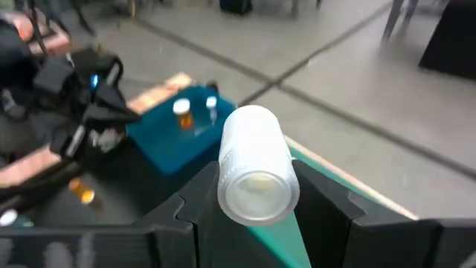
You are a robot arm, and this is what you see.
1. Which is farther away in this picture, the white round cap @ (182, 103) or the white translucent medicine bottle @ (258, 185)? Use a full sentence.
Measured from the camera, the farther of the white round cap @ (182, 103) and the white translucent medicine bottle @ (258, 185) is the white round cap.
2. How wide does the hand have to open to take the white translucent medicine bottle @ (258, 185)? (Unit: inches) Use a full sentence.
The breadth of the white translucent medicine bottle @ (258, 185) is about 1.1 inches.
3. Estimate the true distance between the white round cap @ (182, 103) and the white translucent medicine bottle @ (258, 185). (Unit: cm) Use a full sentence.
A string stretched from the white round cap @ (182, 103) to the white translucent medicine bottle @ (258, 185) would measure 63.6 centimetres.
